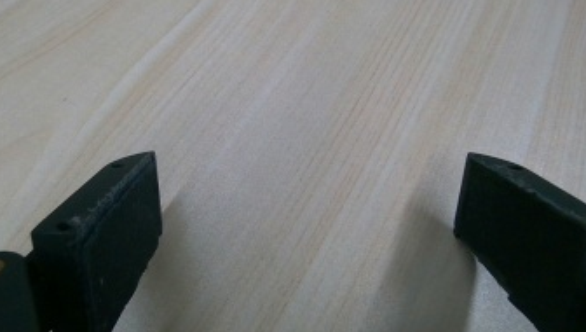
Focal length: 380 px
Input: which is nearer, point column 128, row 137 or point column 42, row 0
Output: point column 128, row 137
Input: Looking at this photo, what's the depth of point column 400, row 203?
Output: about 10.9 cm
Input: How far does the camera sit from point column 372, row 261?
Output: about 10.2 cm
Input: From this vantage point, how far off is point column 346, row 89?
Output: about 12.6 cm
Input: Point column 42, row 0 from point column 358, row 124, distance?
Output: about 12.8 cm
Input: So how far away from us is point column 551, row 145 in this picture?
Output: about 12.0 cm
